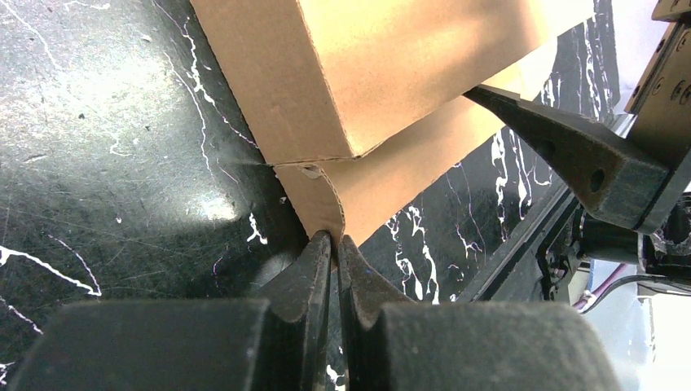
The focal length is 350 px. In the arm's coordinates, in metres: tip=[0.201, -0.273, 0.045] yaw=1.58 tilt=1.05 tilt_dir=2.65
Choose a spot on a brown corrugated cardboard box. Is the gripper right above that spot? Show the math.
Brown corrugated cardboard box: at (341, 68)
Where the gripper would land: (293, 234)
Gap right in the picture ≈ -0.023 m (measured in the arm's xy plane; from this camera angle, the point appears right of the landing spot)
Gap up in the picture ≈ 0.058 m
Picture right, in the arm's axes = (cos(yaw), sin(yaw)) = (cos(1.58), sin(1.58)) = (-0.009, 1.000)
Picture up, in the arm's axes = (-sin(yaw), cos(yaw)) = (-1.000, -0.009)
Move = gap right × picture right + gap up × picture up = -0.023 × (-0.009, 1.000) + 0.058 × (-1.000, -0.009) = (-0.058, -0.024) m
New position = tip + move = (0.201, -0.273) + (-0.058, -0.024) = (0.143, -0.297) m
Distance to move = √((-0.058)² + (-0.024)²) = 0.063 m
Lined up (within 0.02 m)? 0.063 ≥ 0.02, so no
